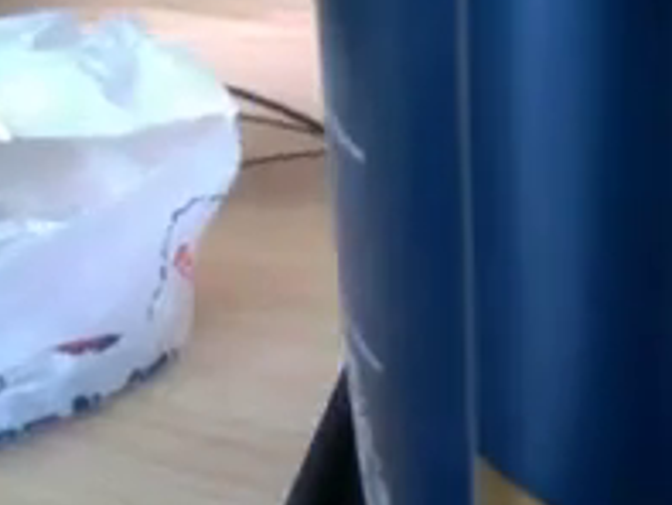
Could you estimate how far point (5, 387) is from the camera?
1.244 ft

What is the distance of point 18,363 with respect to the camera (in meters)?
0.383

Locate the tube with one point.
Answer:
(629, 240)

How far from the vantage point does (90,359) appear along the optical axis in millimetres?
400

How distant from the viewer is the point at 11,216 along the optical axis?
1.825 feet

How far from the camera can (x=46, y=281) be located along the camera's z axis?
39.5 cm
